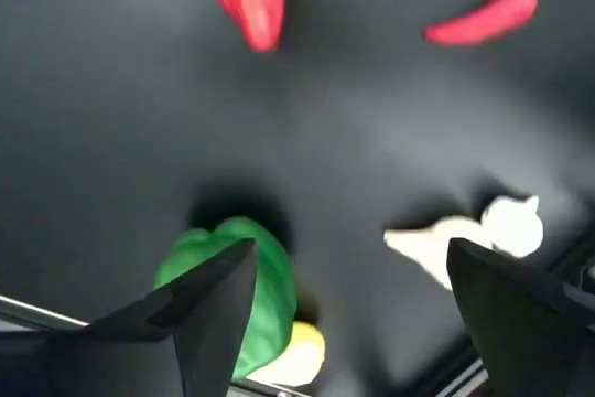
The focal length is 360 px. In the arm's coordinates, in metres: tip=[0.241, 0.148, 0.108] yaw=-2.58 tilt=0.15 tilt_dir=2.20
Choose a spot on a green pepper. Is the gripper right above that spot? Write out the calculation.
Green pepper: pixel (270, 280)
Where the gripper would land: (344, 131)
Error right in the picture ~ -0.040 m
Error up in the picture ~ -0.062 m
Picture right, in the arm's axes = (cos(yaw), sin(yaw)) = (cos(-2.58), sin(-2.58)) = (-0.846, -0.533)
Picture up, in the arm's axes = (-sin(yaw), cos(yaw)) = (0.533, -0.846)
Move = error right * picture right + error up * picture up = -0.040 * (-0.846, -0.533) + (-0.062) * (0.533, -0.846) = (0.001, 0.074) m
Target = tip + move = (0.241, 0.148) + (0.001, 0.074) = (0.242, 0.222) m
Distance to move = sqrt(0.001**2 + 0.074**2) = 0.074 m
Lined up (within 0.02 m)? 0.074 >= 0.02, so no
